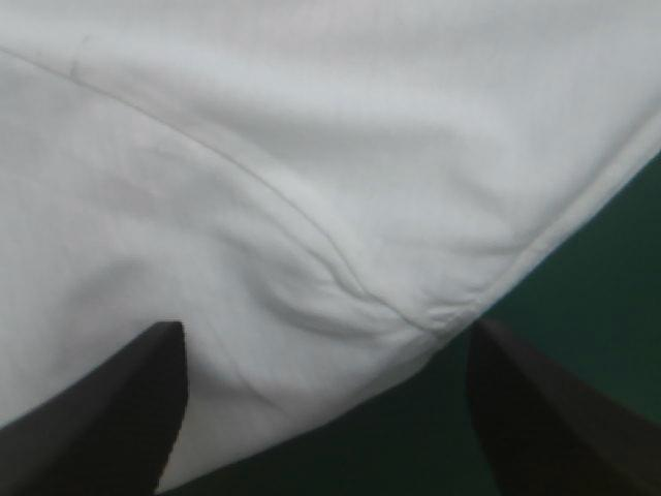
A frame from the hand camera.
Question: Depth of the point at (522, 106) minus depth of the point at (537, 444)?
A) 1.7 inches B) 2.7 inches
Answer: A

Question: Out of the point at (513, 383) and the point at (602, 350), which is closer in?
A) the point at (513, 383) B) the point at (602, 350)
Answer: A

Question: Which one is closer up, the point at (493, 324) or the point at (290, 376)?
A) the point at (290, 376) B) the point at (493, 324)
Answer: B

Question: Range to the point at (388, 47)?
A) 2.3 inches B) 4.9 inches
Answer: B

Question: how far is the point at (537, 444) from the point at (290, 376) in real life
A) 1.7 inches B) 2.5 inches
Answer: B

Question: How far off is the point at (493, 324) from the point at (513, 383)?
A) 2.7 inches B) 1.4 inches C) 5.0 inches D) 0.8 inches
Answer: D

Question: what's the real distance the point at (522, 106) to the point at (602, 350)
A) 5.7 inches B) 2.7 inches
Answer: B

